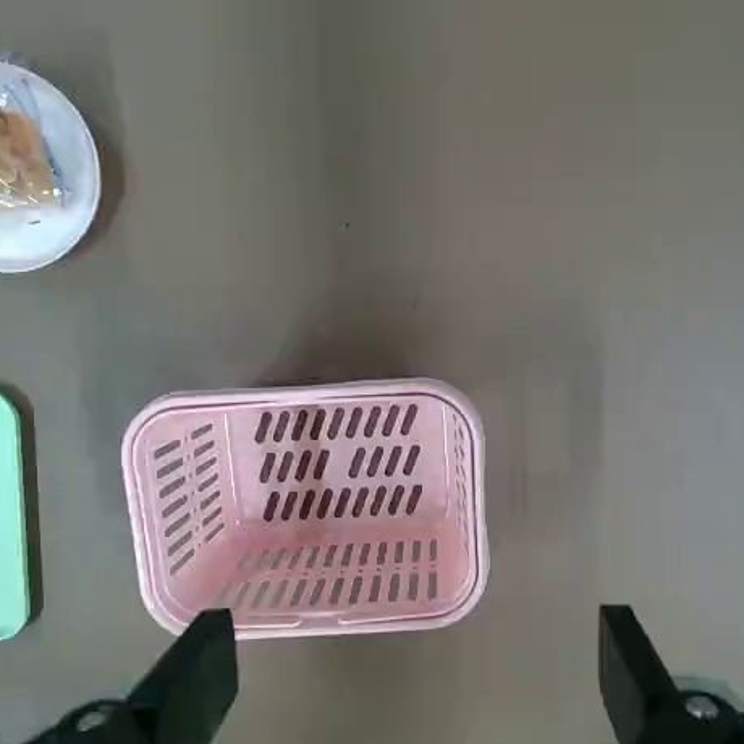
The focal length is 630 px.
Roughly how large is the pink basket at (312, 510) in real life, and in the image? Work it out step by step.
Actual span ~ 27.2 cm
Edges: (131, 519), (482, 501)
Span in the image = sqrt((482 - 131)**2 + (519 - 501)**2) = 351 px
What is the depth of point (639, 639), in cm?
12.1
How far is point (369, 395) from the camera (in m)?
0.467
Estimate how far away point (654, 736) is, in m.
0.091
